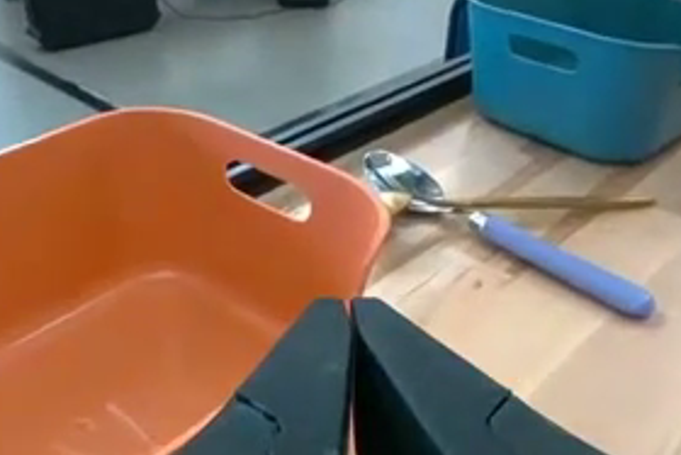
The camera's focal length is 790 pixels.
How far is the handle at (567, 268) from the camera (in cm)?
36.7
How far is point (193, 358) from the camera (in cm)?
31.9
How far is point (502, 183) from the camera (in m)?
0.450
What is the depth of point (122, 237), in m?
0.355
